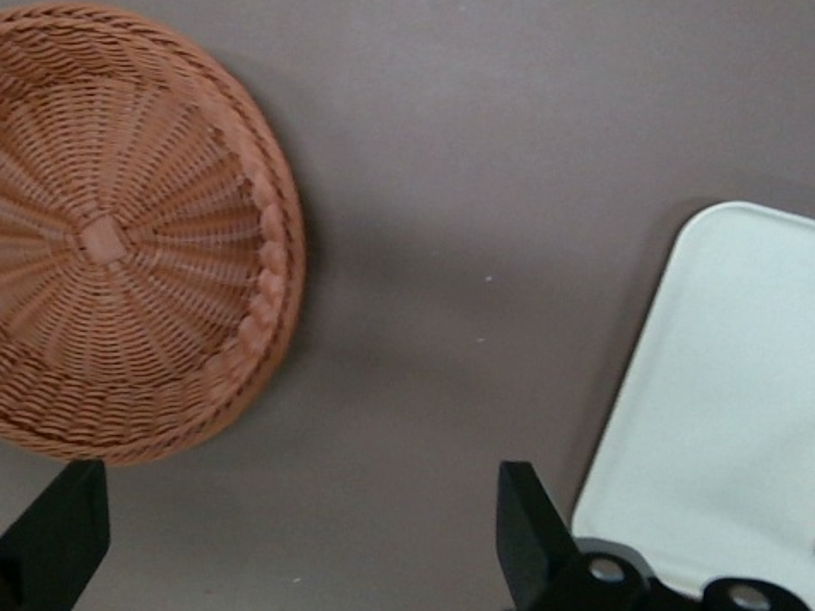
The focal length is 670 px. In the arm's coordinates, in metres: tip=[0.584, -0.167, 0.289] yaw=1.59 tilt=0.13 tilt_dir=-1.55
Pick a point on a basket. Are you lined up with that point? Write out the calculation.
Basket: pixel (84, 221)
Spot straight below the gripper: (393, 264)
Gap right in the image ≈ -0.210 m
Gap up in the image ≈ 0.030 m
Image right, in the arm's axes = (cos(yaw), sin(yaw)) = (cos(1.59), sin(1.59)) = (-0.019, 1.000)
Image up, in the arm's axes = (-sin(yaw), cos(yaw)) = (-1.000, -0.019)
Move = gap right * image right + gap up * image up = -0.210 * (-0.019, 1.000) + 0.030 * (-1.000, -0.019) = (-0.026, -0.211) m
New position = tip + move = (0.584, -0.167) + (-0.026, -0.211) = (0.558, -0.378) m
Length of the move = sqrt((-0.026)^2 + (-0.211)^2) = 0.213 m
Lined up (within 0.02 m)? 0.213 >= 0.02, so no
